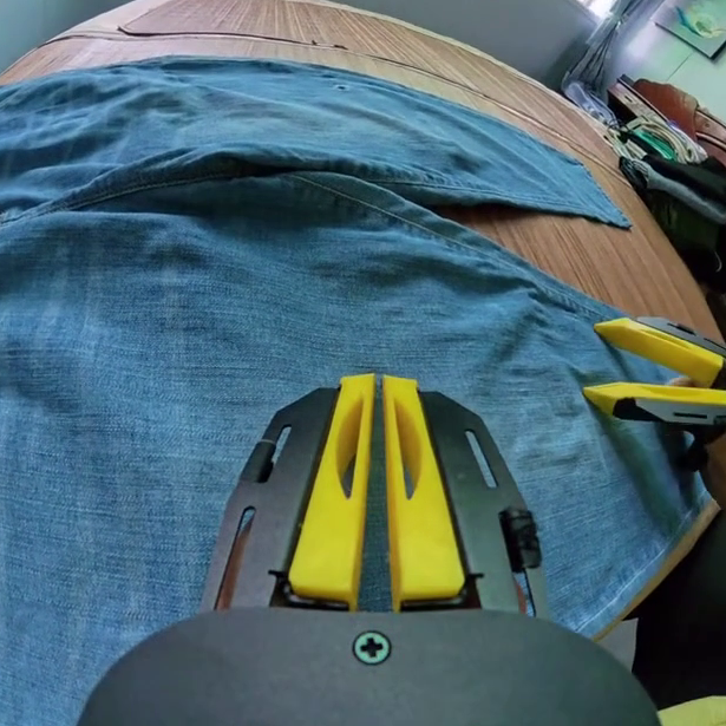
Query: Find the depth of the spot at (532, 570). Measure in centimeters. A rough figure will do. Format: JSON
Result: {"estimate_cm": 6}
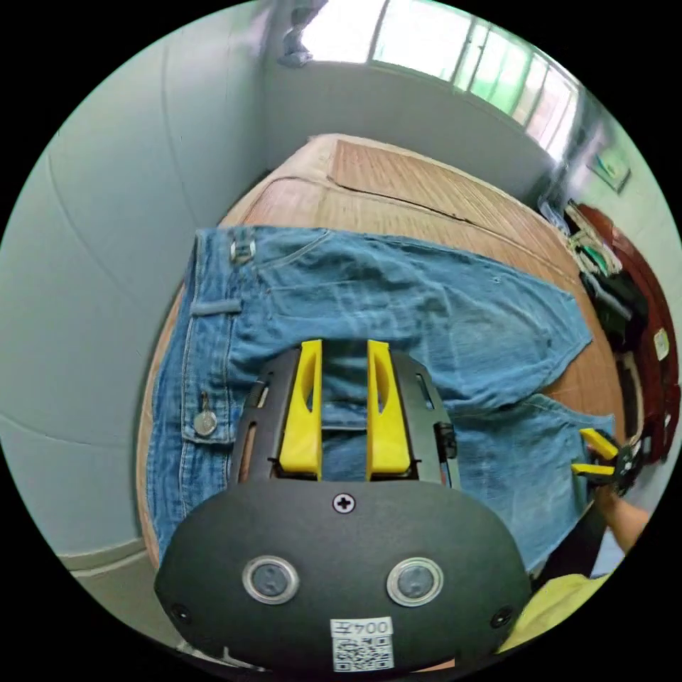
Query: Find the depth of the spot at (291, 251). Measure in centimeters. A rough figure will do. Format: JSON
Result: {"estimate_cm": 23}
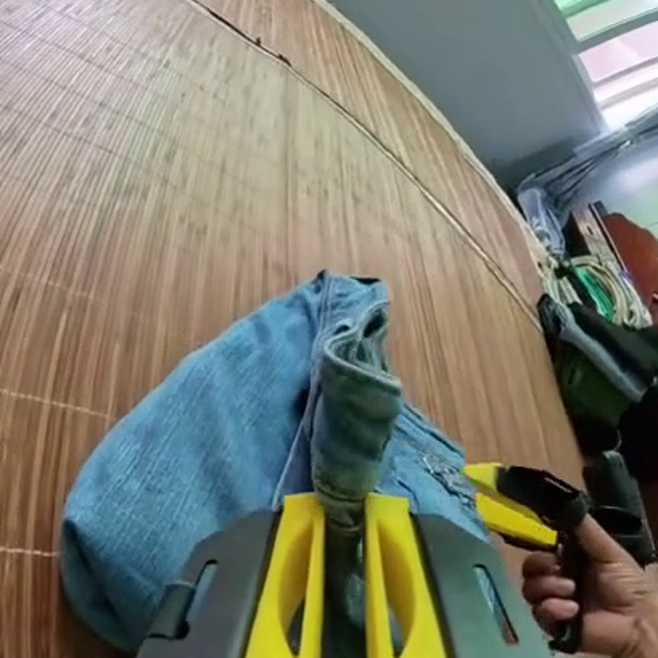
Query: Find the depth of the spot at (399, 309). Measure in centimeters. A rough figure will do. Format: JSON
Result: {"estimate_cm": 49}
